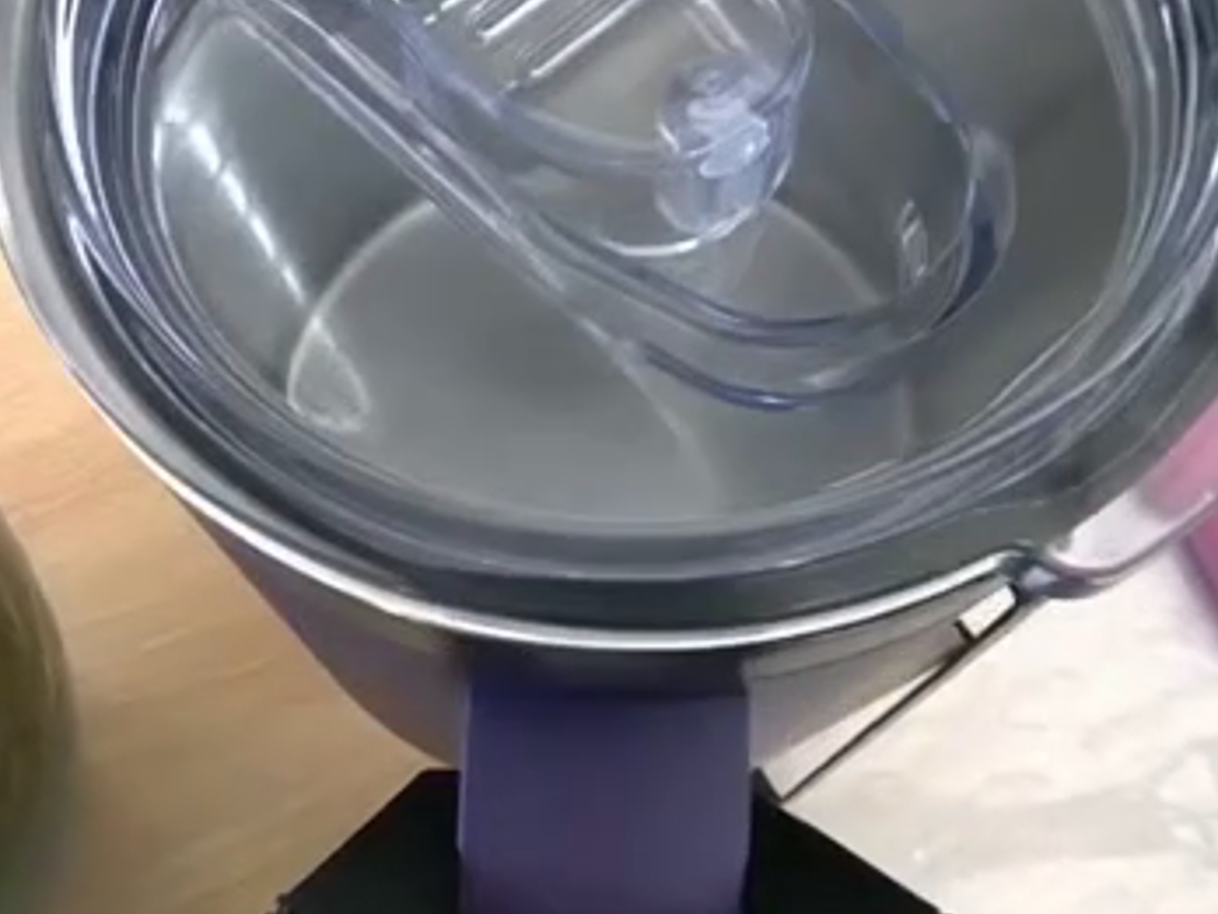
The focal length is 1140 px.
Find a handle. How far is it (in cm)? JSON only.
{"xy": [607, 772], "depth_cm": 8.0}
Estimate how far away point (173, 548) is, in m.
0.24
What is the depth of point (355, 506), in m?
0.07
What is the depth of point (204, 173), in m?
0.10
